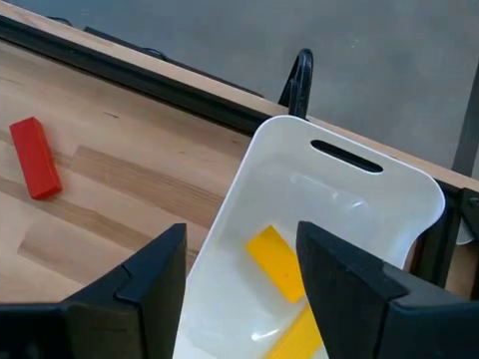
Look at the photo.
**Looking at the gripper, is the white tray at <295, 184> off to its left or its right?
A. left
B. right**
B

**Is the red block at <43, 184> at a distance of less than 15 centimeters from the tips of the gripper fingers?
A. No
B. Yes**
A

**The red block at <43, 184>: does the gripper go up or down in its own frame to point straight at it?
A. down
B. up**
A

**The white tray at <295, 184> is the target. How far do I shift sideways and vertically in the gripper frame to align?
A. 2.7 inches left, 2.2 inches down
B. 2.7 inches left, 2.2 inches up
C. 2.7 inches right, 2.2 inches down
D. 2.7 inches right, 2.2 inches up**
C

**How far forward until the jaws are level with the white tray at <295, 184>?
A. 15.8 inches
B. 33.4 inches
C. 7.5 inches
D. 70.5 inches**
C

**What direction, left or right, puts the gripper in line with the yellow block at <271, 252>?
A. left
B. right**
B

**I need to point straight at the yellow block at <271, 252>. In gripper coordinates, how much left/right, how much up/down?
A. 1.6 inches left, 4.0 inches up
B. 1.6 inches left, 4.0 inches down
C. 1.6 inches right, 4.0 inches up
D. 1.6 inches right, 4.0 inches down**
D

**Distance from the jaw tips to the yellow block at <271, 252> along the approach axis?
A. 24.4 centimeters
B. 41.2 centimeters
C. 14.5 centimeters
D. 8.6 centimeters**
C

